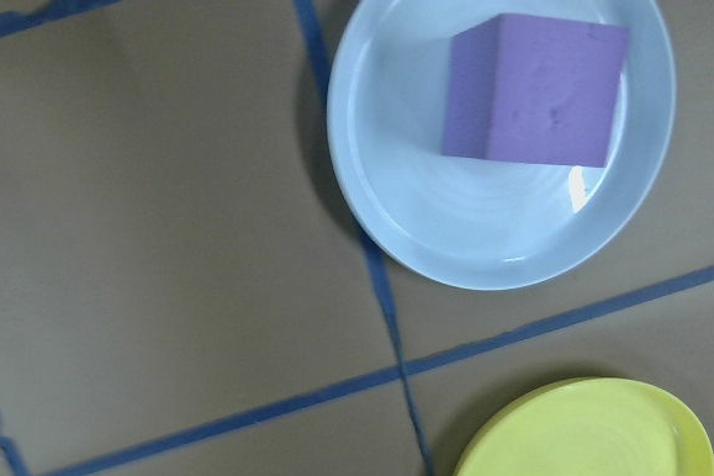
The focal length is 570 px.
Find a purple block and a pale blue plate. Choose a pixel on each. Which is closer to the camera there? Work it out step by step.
Purple block: at (535, 90), depth ≈ 25.2 cm
Pale blue plate: at (418, 236), depth ≈ 33.1 cm
Depths: 25.2 < 33.1
Closer: purple block
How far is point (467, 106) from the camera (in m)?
0.281
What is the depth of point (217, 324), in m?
0.340
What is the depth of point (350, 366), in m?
0.359
